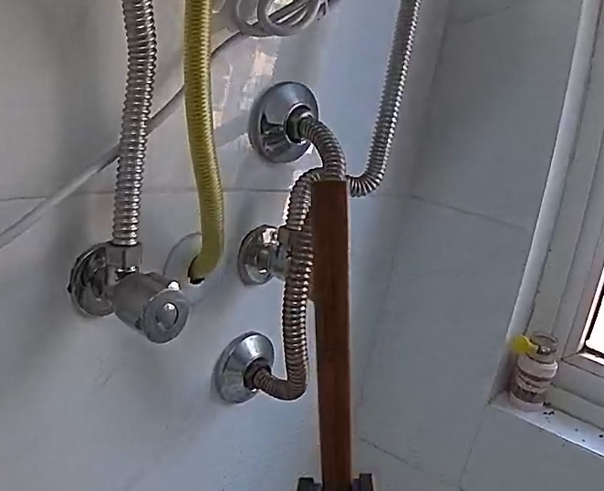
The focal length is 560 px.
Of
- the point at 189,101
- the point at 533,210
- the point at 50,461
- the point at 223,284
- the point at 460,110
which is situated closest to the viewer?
the point at 189,101

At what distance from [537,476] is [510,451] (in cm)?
4.2

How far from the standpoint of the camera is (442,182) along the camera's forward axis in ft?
1.919

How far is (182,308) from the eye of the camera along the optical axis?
1.007 feet

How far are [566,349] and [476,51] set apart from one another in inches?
13.46

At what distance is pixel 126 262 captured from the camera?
1.033 ft

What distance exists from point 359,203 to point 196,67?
0.277 meters

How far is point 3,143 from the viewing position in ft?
0.876

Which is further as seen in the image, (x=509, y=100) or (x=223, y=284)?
(x=509, y=100)

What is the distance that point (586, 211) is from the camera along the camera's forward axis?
21.68 inches

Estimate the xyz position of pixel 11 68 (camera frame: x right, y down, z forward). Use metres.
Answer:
(-0.152, -0.100, 0.258)

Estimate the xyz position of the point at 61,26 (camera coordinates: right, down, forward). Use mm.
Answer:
(-131, -126, 273)

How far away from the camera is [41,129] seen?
11.15 inches

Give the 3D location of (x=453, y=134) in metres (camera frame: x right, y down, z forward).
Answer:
(0.157, -0.122, 0.573)

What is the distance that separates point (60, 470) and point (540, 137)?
51.2cm

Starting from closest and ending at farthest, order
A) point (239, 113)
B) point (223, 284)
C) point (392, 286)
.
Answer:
point (239, 113), point (223, 284), point (392, 286)

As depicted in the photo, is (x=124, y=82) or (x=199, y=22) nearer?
(x=199, y=22)

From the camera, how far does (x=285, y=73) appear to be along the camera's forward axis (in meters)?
0.417

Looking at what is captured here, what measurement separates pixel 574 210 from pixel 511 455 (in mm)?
277

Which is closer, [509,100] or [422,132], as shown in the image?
[509,100]

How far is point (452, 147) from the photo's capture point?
0.575 metres

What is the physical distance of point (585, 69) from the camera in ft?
1.700

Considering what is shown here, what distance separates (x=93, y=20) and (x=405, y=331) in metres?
0.469
